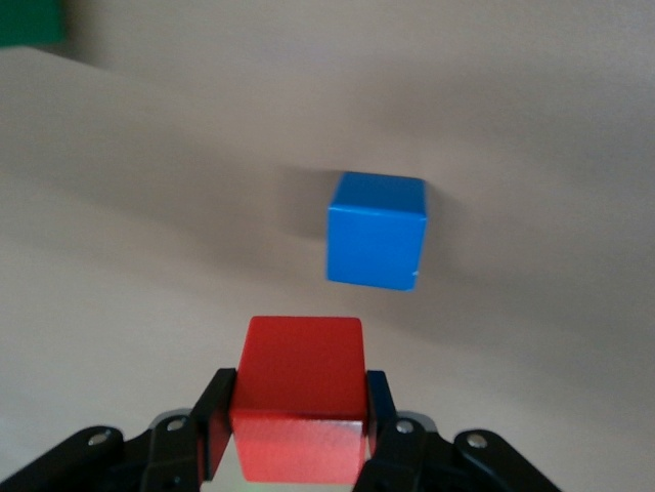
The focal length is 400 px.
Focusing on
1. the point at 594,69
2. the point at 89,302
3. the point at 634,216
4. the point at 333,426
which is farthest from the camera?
the point at 89,302

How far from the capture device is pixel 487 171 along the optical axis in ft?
0.74

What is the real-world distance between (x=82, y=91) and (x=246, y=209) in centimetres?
12.3

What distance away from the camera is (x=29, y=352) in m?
0.40

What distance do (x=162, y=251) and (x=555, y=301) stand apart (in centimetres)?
28.1

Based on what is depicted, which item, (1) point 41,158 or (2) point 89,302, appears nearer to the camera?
(1) point 41,158

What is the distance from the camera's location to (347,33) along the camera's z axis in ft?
0.66

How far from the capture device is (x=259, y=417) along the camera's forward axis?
0.456ft

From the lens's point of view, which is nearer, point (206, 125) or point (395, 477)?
point (395, 477)

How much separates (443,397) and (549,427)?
0.09 meters

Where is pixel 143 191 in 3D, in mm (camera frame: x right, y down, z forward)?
(-129, -39, 273)

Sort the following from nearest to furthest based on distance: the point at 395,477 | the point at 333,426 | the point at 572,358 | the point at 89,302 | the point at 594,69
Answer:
the point at 395,477 < the point at 333,426 < the point at 594,69 < the point at 572,358 < the point at 89,302

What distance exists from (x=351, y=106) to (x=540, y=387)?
0.25 meters

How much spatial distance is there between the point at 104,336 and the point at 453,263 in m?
0.32

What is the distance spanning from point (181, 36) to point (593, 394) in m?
0.37

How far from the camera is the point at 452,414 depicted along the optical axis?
0.34 meters

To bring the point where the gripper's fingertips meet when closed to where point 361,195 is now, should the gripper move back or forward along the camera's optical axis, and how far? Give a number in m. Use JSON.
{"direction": "forward", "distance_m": 0.049}

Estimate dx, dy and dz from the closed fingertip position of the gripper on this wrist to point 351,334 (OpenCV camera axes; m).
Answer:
(0.020, -0.023, 0.006)

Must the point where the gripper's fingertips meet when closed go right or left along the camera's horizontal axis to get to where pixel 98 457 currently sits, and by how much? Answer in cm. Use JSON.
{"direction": "left", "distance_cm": 4.9}

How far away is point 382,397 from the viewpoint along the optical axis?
13.4 centimetres

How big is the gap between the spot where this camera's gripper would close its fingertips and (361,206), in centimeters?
9.3

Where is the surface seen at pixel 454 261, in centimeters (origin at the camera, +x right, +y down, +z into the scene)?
(8.1, 0.9, 25.9)

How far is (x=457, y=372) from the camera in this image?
12.17 inches

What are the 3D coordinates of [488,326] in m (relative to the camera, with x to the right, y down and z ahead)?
(0.113, 0.056, 0.281)

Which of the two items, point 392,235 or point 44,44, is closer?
point 392,235

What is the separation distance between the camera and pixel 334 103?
22.0 cm

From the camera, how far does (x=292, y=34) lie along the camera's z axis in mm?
206
